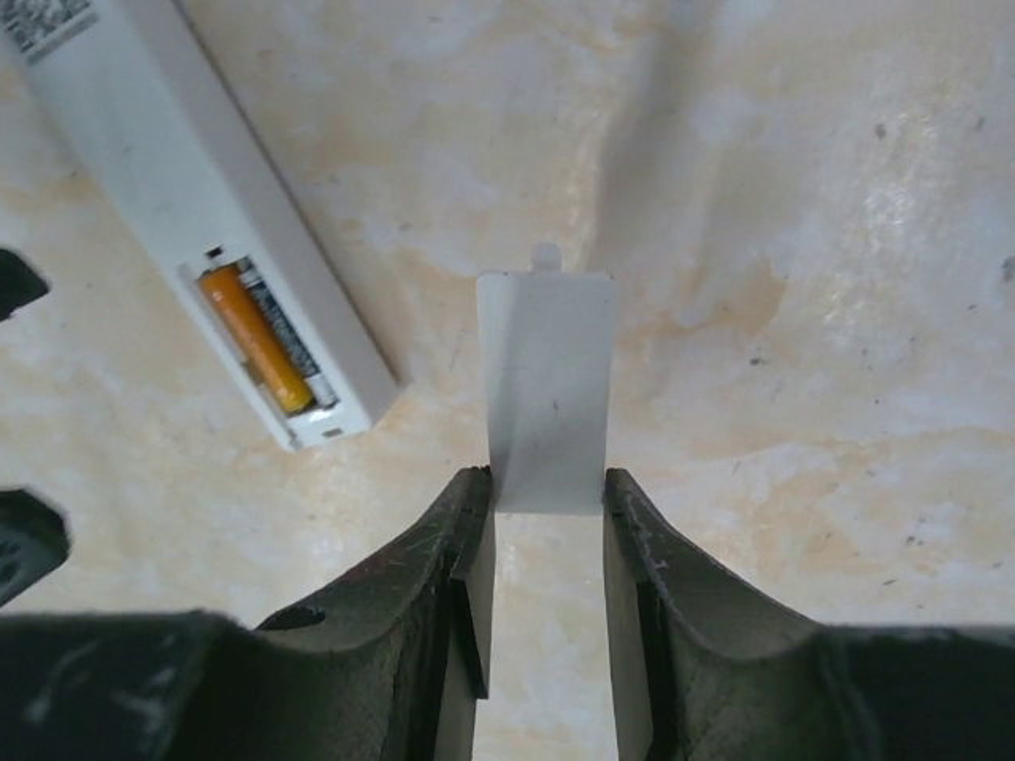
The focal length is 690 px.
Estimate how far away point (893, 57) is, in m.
0.139
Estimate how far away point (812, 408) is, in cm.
18.3
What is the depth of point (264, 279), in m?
0.175
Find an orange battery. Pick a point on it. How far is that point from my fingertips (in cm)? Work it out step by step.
Where the fingertips would meet: pixel (548, 480), depth ≈ 14.9 cm
Orange battery: pixel (218, 284), depth ≈ 18.0 cm
Forward = object depth - fingertip depth = 18.0 - 14.9 = 3.1 cm
Right of the fingertips ≈ -8.8 cm
Down from the fingertips ≈ -4.7 cm
Total distance = sqrt(forward^2 + right^2 + down^2) = sqrt(3.1^2 + (-8.8)^2 + (-4.7)^2) = 10.4 cm
